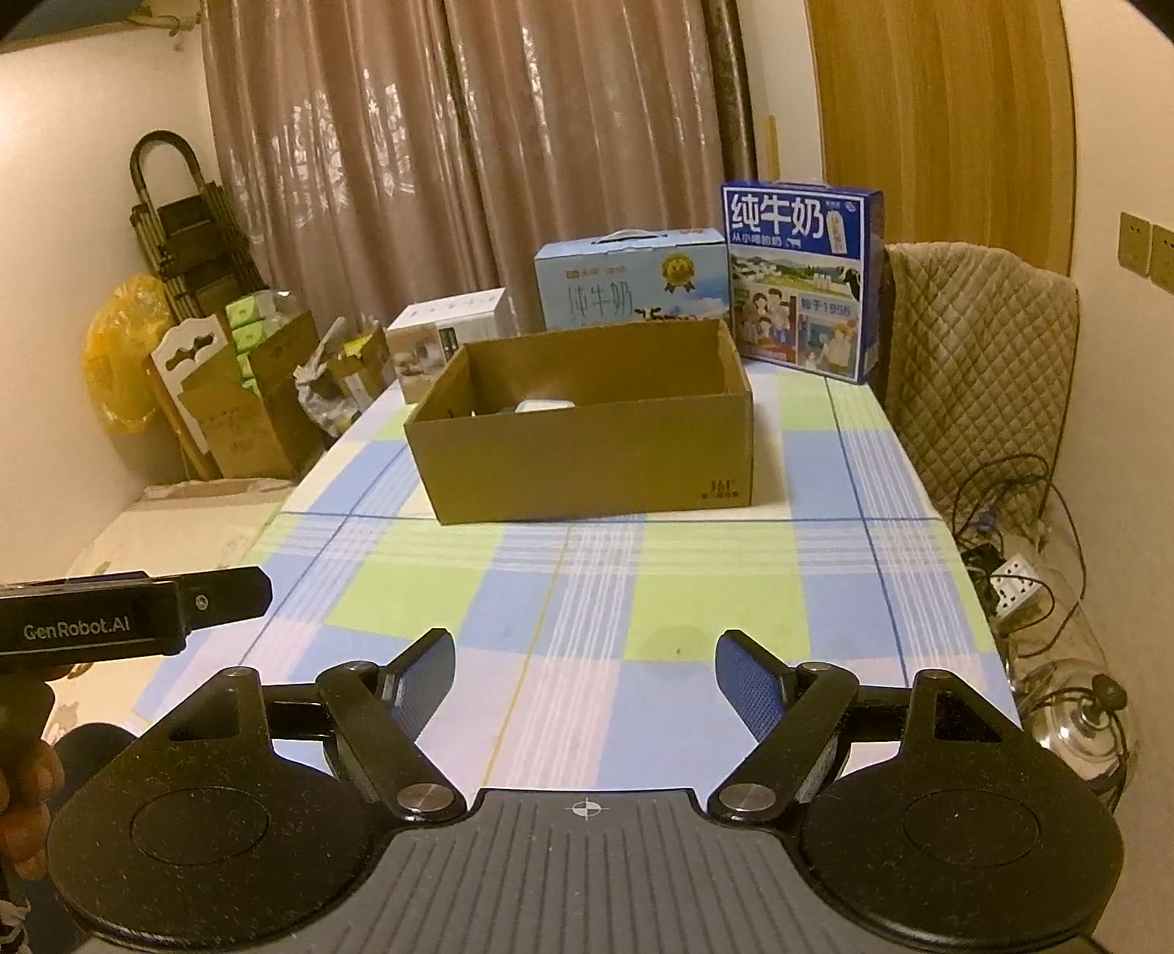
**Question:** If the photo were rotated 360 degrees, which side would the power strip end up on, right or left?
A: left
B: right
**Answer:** B

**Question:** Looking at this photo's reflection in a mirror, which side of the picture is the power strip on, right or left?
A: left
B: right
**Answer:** A

